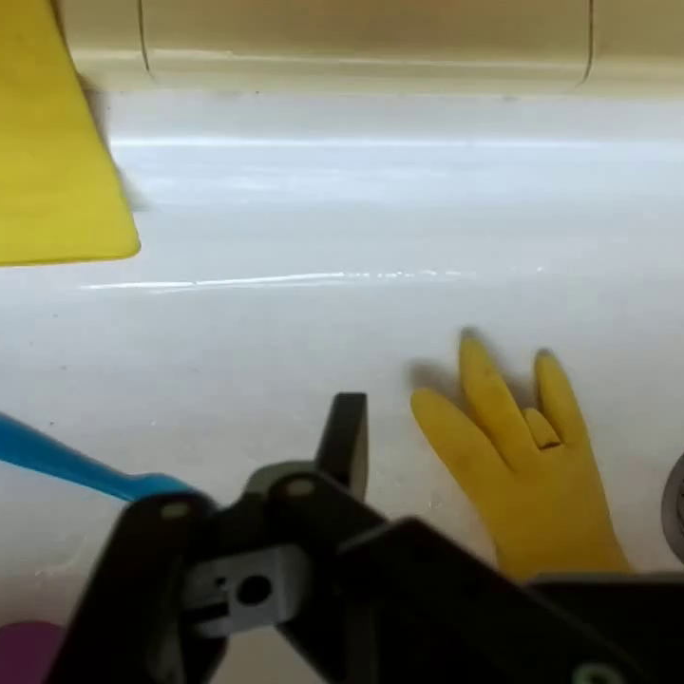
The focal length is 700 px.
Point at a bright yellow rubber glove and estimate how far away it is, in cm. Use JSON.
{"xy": [518, 457], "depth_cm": 43.5}
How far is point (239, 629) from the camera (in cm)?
11.5
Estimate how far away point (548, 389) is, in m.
0.45
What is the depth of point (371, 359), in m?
0.44
